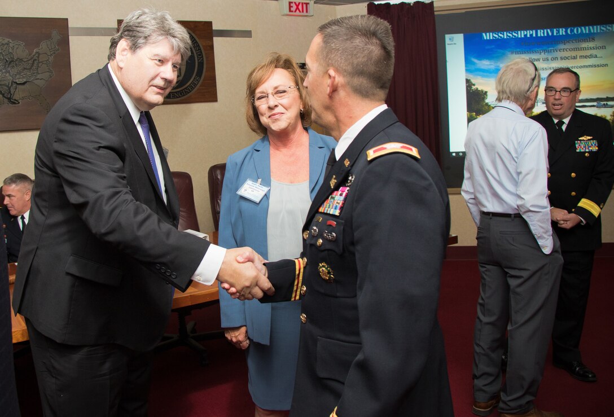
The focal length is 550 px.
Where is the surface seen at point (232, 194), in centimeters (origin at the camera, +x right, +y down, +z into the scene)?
(-31, -6, 225)

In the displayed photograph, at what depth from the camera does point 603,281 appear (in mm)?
5168

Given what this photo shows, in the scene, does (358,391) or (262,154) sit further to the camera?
(262,154)

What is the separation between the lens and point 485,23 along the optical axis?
6051 mm

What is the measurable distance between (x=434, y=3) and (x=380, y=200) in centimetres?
560

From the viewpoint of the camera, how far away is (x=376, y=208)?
44.6 inches

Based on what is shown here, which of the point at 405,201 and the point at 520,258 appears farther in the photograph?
the point at 520,258

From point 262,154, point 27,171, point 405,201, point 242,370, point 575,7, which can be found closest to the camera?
point 405,201

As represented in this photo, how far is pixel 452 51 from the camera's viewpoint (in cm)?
615

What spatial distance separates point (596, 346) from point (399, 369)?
10.6 feet

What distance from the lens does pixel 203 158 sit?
572 cm

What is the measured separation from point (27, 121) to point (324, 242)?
4338mm

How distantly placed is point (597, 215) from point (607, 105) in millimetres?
3346

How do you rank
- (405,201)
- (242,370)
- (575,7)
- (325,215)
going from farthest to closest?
(575,7)
(242,370)
(325,215)
(405,201)

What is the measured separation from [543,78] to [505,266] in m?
3.92

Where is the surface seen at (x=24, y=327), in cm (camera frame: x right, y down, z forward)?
(-115, 49, 224)

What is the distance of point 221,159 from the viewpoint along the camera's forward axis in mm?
5805

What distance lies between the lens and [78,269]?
1681mm

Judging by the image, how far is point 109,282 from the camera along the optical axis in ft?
5.65

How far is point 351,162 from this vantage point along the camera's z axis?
4.30ft

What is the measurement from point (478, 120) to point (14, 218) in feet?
10.4

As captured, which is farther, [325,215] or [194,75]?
[194,75]

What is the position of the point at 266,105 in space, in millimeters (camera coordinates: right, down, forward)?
(-169, -425, 2273)
